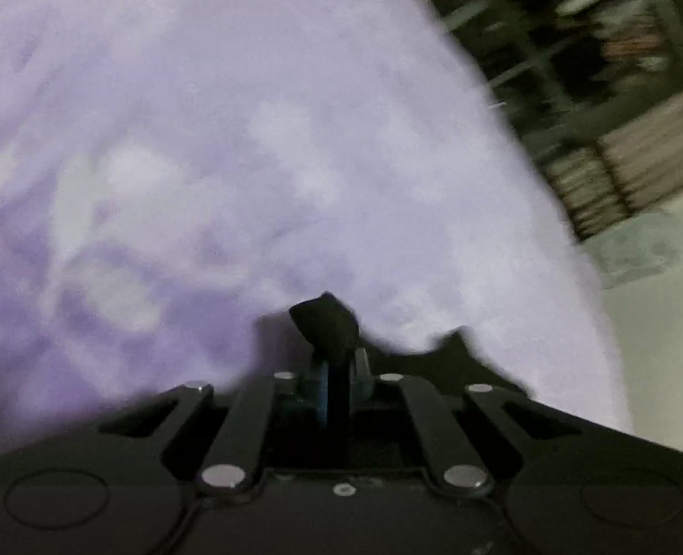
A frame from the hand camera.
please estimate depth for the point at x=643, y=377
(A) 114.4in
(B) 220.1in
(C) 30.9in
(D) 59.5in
D
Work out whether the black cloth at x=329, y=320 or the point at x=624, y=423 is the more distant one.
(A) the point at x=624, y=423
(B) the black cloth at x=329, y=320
A
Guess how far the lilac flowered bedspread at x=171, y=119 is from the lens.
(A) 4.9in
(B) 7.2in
B
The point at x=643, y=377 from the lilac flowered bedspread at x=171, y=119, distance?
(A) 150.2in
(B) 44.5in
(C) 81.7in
C
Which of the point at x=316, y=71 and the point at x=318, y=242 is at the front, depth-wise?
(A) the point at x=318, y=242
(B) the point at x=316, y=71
A
